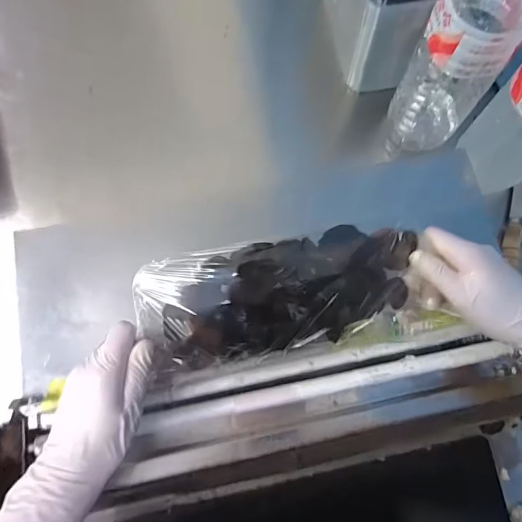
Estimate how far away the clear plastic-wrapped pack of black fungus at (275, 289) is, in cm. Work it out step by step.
Edges: (136, 323), (407, 270)
Actual span ≈ 23.8 cm
Span in pixels = √((407 - 136)² + (323 - 270)²) = 276 px
Focal length ≈ 420 px
Depth = focal length · actual span / span in pixels = 420 · 23.8 / 276 = 36.2 cm
